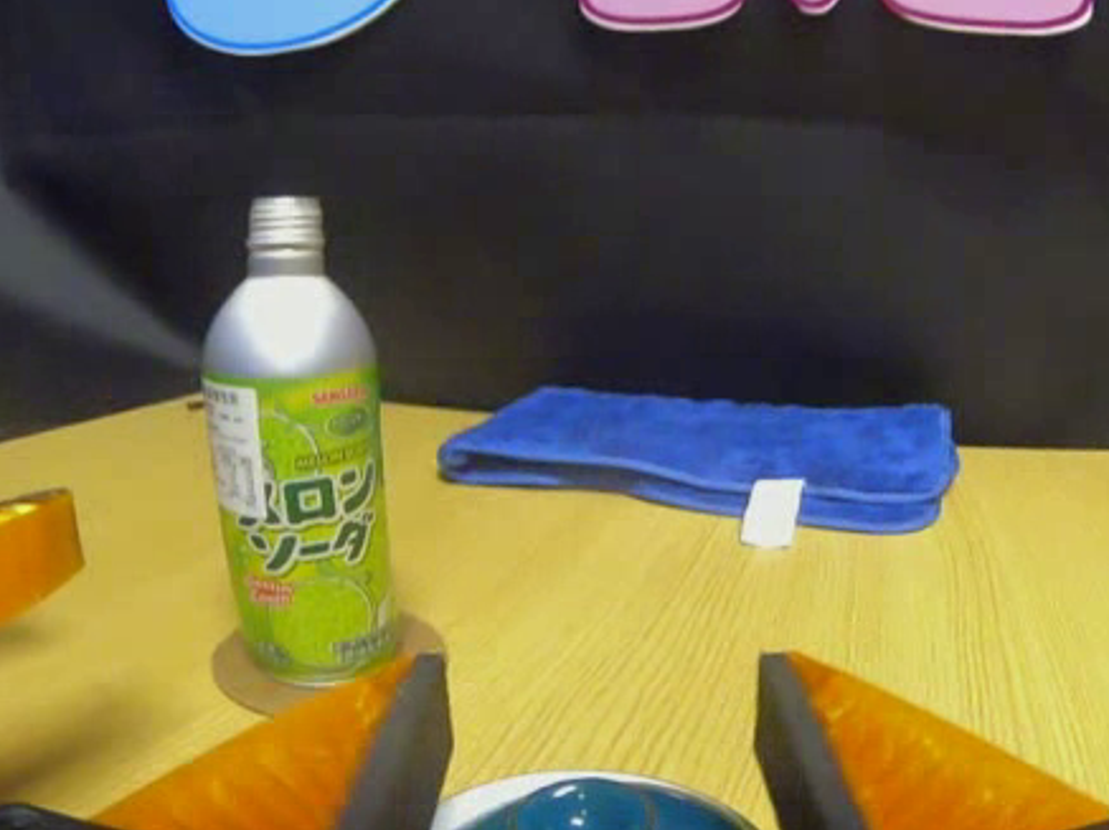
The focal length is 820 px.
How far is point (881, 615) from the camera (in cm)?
35.5
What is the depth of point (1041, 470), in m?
0.570
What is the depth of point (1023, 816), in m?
0.077
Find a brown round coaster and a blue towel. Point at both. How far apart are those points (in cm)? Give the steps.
Brown round coaster: at (244, 681), depth ~ 27.7 cm
Blue towel: at (683, 453), depth ~ 58.4 cm
Difference across the image ~ 21.0 cm
Depth difference = 58.4 - 27.7 = 30.7 cm
Distance = sqrt(difference across the image**2 + depth difference**2) = sqrt(21.0**2 + 30.7**2) = 37.2 cm
